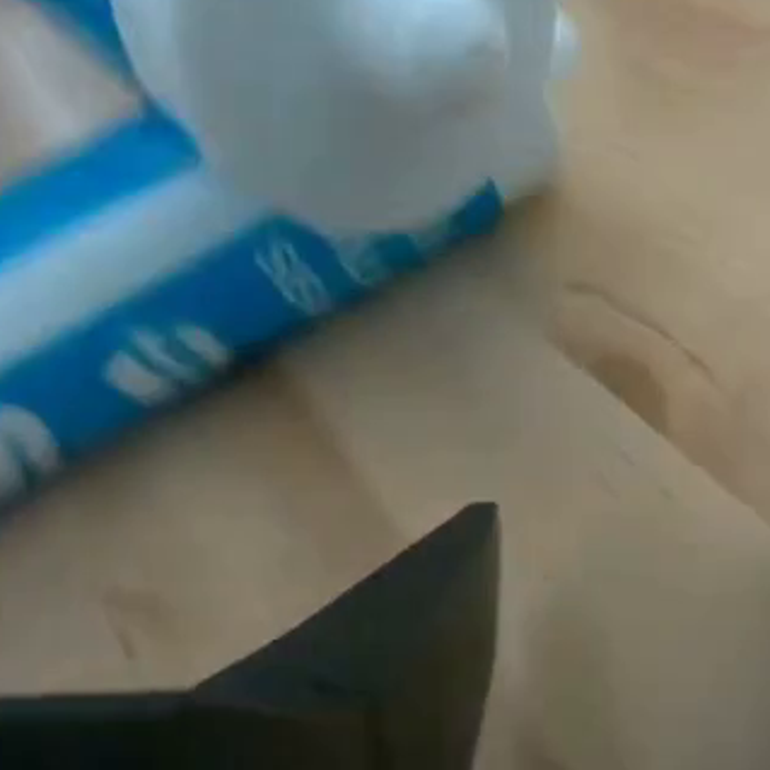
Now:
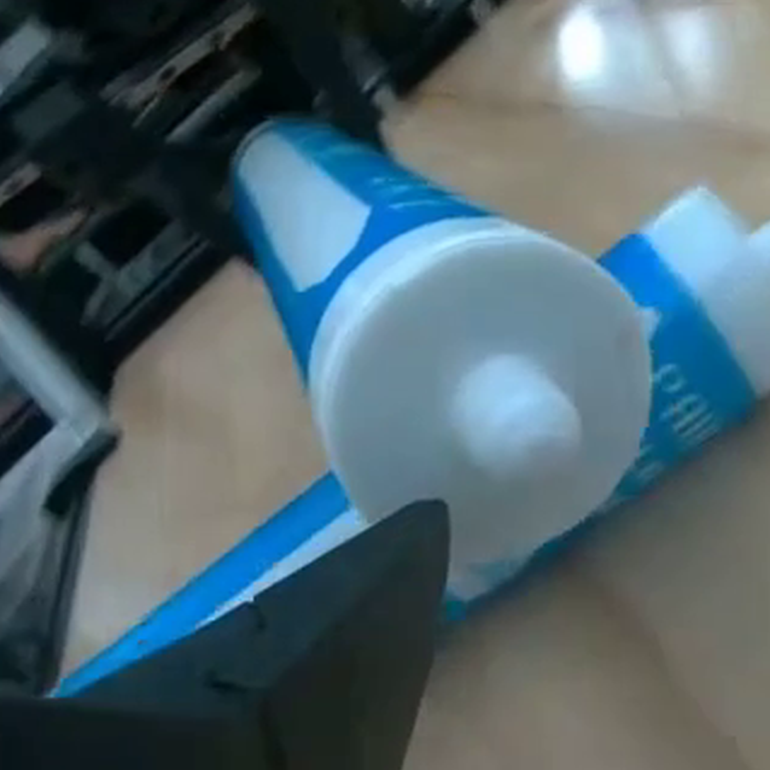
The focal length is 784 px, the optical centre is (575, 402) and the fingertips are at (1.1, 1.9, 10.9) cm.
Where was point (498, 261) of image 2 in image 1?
out of view
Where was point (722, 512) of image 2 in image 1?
[441, 328]
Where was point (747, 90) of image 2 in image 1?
out of view
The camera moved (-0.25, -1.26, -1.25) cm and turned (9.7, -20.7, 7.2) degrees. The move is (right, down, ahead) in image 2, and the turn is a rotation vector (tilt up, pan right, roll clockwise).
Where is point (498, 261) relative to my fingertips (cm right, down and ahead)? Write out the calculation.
Match in image 1: out of view, so can't triangulate
Estimated depth ≈ 10.4 cm
Right of the camera = (x − centre x) × depth / focal length = (498 − 575) × 10.4 / 784 = -1.0 cm
Down from the camera = (y − centre y) × depth / focal length = (261 − 402) × 10.4 / 784 = -1.9 cm
Offset = (right, down, depth) − fingertips = (-1.0, -1.9, 10.4) − (1.1, 1.9, 10.9) = (-2.1, -3.8, -0.5) cm
Between the fingers? no
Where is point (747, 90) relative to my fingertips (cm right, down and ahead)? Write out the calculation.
Match in image 1: out of view, so can't triangulate
Estimated depth ≈ 29.1 cm
Right of the camera = (x − centre x) × depth / focal length = (747 − 575) × 29.1 / 784 = 6.4 cm
Down from the camera = (y − centre y) × depth / focal length = (90 − 402) × 29.1 / 784 = -11.6 cm
Offset = (right, down, depth) − fingertips = (6.4, -11.6, 29.1) − (1.1, 1.9, 10.9) = (5.3, -13.5, 18.2) cm
Between the fingers? no
